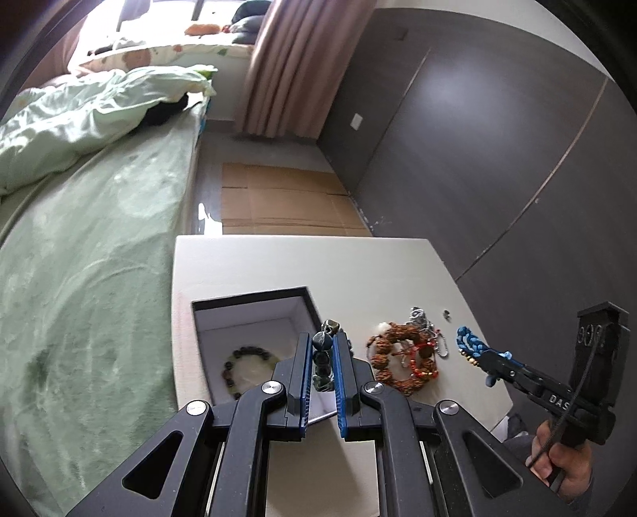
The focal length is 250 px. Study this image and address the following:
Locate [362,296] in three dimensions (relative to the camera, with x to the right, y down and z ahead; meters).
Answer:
(0.053, 0.025, 0.309)

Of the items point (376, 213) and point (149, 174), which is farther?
point (376, 213)

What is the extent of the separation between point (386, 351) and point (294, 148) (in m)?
1.543

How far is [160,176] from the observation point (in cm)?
32.8

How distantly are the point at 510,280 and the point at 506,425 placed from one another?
45.6cm

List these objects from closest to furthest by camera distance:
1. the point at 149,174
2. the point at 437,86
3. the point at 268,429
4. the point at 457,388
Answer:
the point at 268,429
the point at 457,388
the point at 149,174
the point at 437,86

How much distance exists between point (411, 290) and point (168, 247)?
0.339 m

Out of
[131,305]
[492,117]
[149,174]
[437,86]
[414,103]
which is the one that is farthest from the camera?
[414,103]

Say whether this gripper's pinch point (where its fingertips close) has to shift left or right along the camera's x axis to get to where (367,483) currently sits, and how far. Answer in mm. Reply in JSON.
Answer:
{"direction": "right", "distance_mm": 44}

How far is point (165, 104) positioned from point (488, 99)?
94.6 cm

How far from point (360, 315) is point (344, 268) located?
0.230ft

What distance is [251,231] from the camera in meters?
0.905

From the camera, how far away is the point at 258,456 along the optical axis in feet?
0.149

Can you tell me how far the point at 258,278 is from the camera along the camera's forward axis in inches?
10.69

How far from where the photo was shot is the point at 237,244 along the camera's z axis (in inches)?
11.43

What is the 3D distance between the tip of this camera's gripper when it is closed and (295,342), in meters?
0.113

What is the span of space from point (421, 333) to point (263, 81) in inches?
57.55

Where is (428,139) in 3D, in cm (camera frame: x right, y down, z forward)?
(41.0, -52.3, 76.3)

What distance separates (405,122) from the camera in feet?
2.777

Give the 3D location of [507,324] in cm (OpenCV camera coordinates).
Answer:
(54.8, 14.1, 55.8)

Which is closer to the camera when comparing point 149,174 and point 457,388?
point 457,388

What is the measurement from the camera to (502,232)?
0.564 meters

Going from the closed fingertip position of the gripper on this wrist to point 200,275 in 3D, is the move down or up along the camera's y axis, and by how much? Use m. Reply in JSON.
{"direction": "up", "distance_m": 0.037}

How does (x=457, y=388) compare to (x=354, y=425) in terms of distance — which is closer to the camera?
(x=354, y=425)

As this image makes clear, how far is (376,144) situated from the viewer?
103.4 cm

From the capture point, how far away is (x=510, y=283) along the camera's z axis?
0.551m

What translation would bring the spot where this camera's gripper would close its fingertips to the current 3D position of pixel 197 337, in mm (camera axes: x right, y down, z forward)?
(-90, 10, 30)
